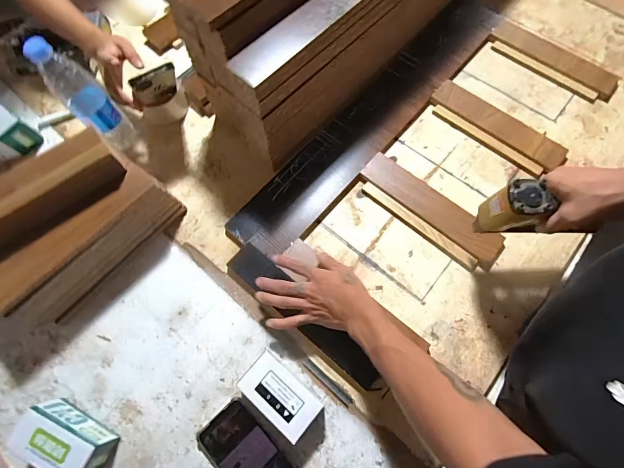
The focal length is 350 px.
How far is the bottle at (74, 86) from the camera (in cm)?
58.4
